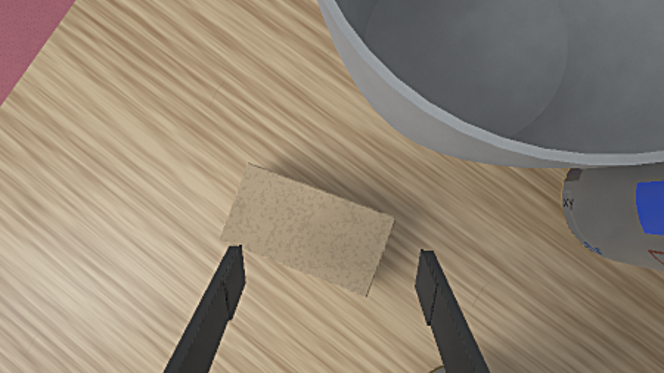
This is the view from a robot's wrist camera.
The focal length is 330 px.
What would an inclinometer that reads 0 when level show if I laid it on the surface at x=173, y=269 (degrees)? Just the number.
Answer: 0
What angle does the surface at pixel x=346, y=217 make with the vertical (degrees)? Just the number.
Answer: 90
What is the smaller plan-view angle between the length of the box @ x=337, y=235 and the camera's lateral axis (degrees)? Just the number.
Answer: 20
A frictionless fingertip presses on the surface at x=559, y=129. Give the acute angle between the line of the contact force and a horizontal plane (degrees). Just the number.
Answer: 14
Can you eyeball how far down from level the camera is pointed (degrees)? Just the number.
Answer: 85
